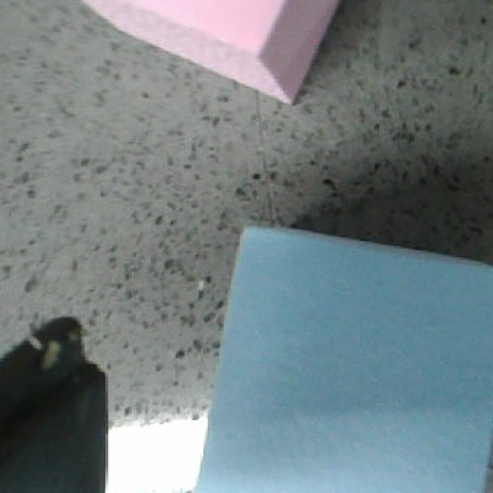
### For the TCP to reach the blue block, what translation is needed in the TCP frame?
0.5 centimeters to the right, 2.4 centimeters down and 2.5 centimeters forward to get there.

